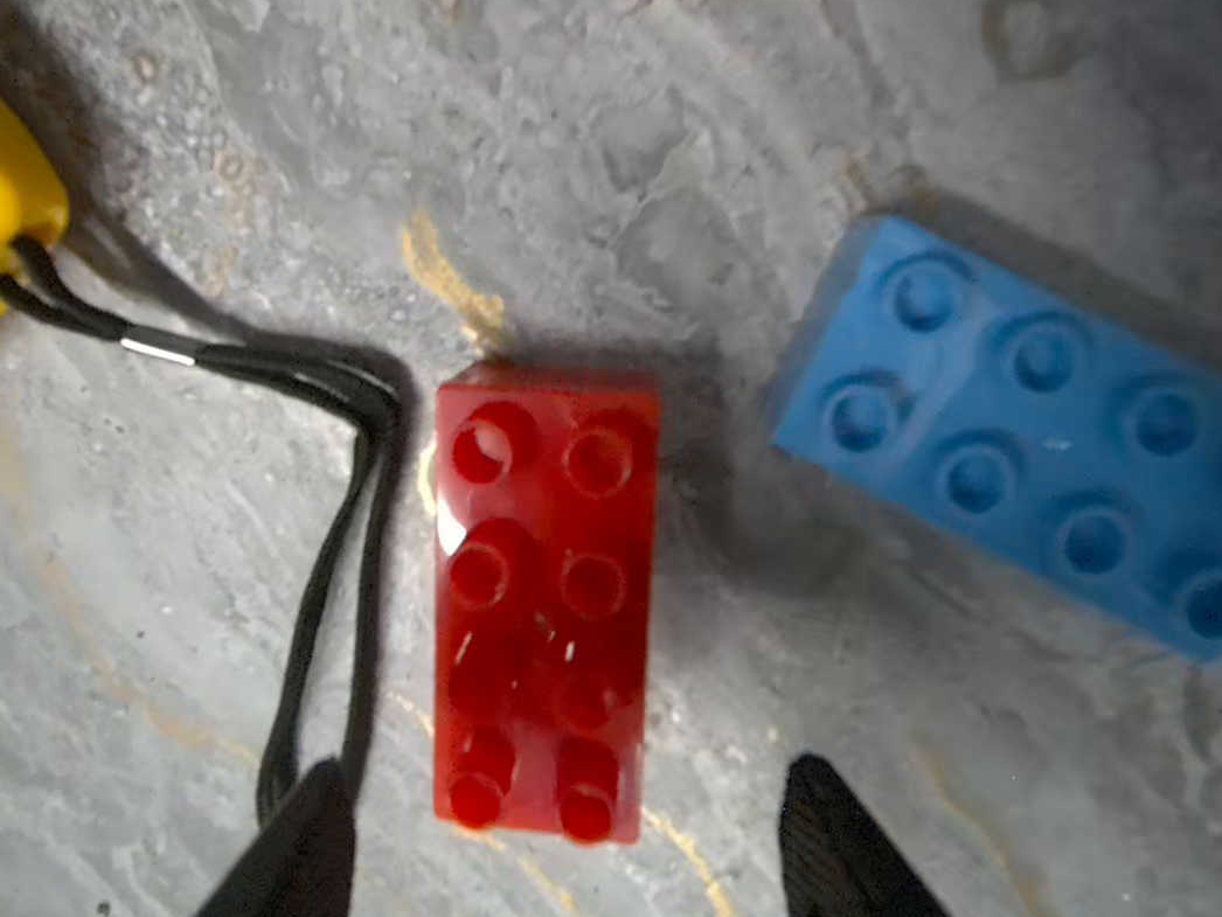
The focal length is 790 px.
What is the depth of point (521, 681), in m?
0.116
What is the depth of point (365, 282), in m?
0.130
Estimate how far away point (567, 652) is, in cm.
11.5
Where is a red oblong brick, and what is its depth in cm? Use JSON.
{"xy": [542, 601], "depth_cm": 11.4}
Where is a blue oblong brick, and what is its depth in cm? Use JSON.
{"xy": [1050, 429], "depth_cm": 10.2}
